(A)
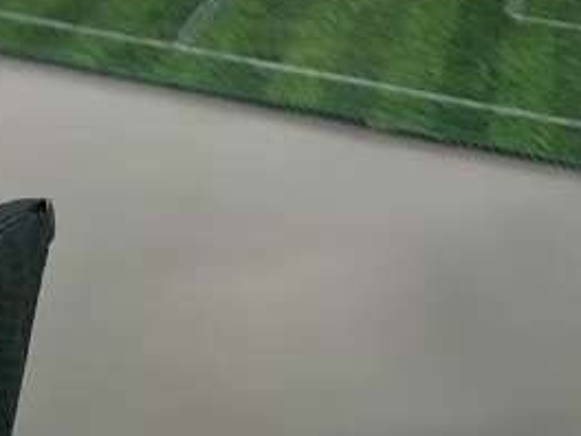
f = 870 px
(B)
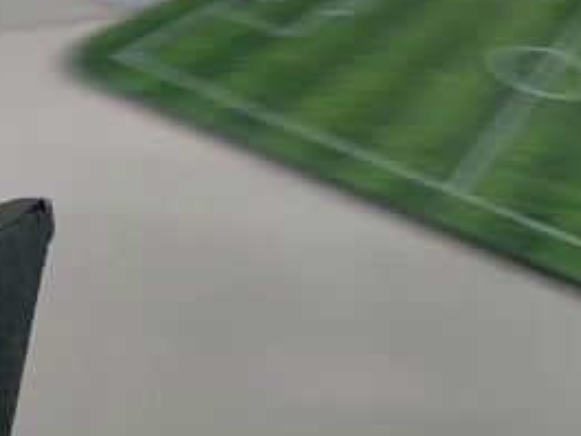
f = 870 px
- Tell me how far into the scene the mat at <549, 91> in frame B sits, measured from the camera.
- Looks like 0.261 m.
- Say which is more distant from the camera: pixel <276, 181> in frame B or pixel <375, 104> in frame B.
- It would be pixel <375, 104> in frame B.
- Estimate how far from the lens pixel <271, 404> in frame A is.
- Roughly 0.128 m from the viewpoint.
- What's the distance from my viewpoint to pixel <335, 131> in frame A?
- 0.184 m or so.
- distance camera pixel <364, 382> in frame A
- 0.133 m or so.
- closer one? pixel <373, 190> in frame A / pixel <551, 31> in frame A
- Pixel <373, 190> in frame A sits closer.
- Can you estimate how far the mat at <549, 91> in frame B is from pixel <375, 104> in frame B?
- Roughly 0.058 m in a straight line.
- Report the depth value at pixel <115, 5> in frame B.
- That's 0.270 m.
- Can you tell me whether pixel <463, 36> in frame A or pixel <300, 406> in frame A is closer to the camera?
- It's pixel <300, 406> in frame A.
